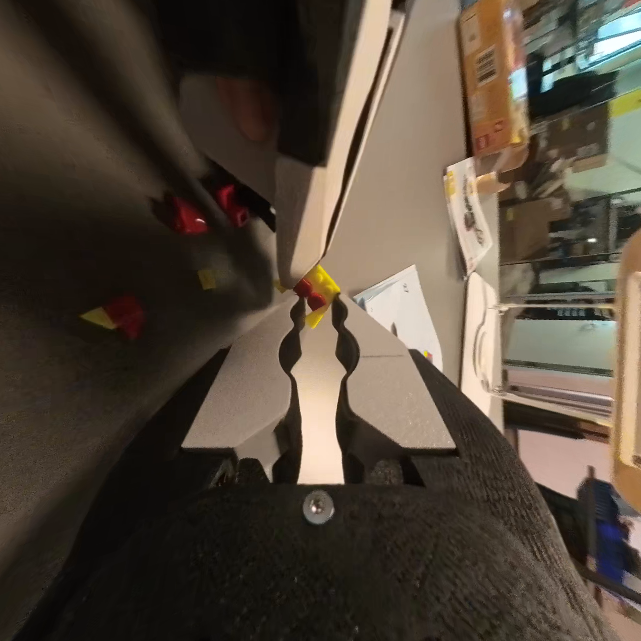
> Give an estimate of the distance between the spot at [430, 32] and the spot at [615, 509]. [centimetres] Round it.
266
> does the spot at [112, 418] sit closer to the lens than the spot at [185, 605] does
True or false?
False.
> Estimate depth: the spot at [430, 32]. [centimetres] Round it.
27
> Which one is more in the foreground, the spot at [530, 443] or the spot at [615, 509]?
spot at [615, 509]
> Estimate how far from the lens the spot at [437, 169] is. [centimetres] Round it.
30
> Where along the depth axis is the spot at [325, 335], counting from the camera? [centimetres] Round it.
17
